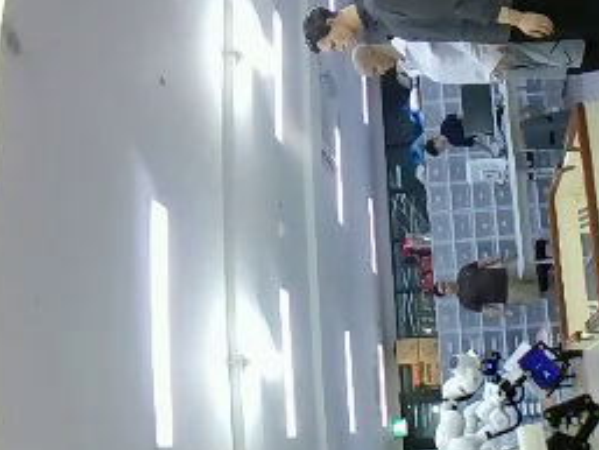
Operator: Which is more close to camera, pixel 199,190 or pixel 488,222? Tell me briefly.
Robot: In the depth comparison of pixel 199,190 and pixel 488,222, the closer one is pixel 199,190.
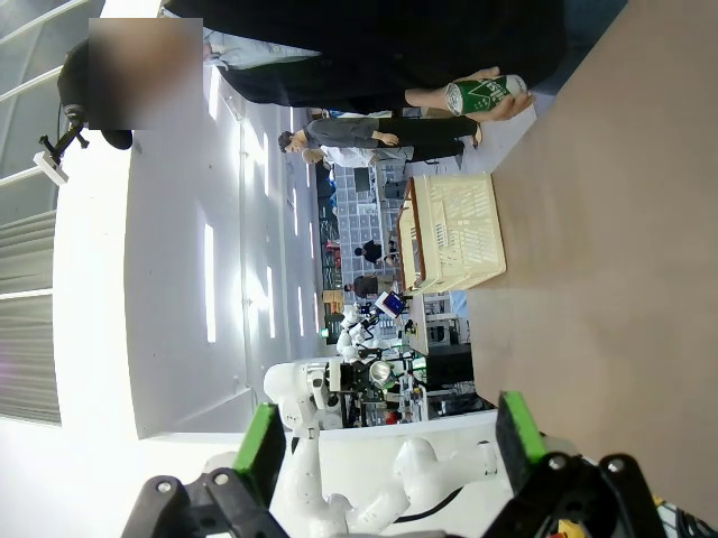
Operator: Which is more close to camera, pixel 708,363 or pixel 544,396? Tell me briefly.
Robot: In the depth comparison of pixel 708,363 and pixel 544,396, the closer one is pixel 708,363.
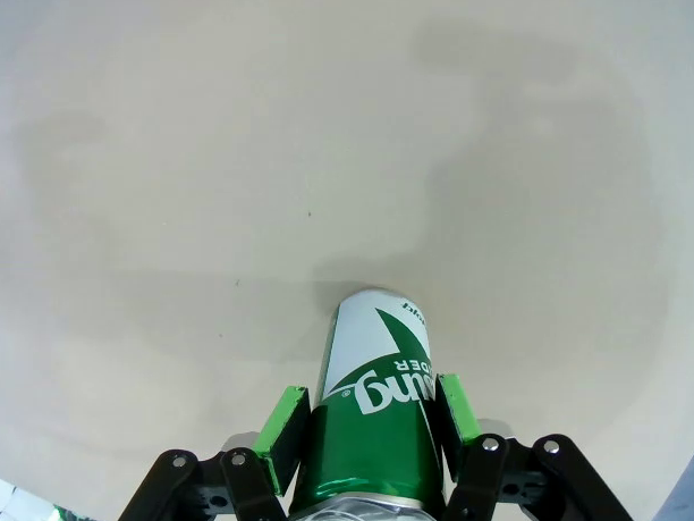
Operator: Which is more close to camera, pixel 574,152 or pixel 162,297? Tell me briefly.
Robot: In the depth comparison of pixel 574,152 and pixel 162,297, the closer one is pixel 574,152.
